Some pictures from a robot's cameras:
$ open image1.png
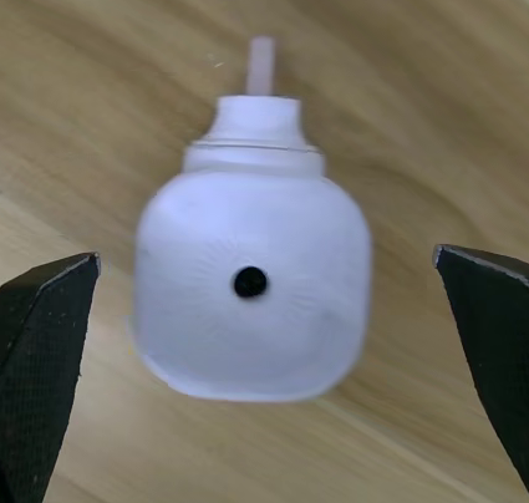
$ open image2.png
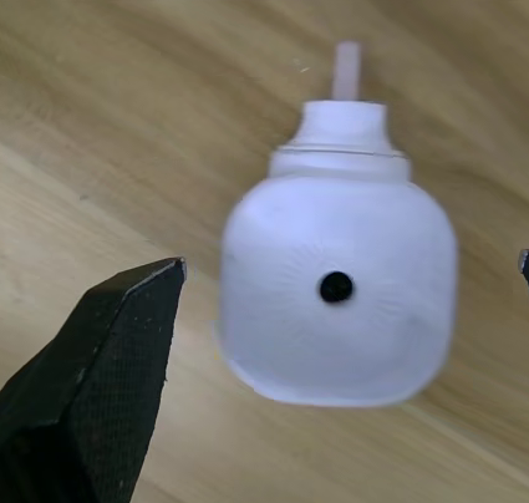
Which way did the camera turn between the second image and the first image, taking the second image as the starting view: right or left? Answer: Right
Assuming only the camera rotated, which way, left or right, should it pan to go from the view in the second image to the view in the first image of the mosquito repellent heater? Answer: Right
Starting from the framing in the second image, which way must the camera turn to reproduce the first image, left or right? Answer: Right
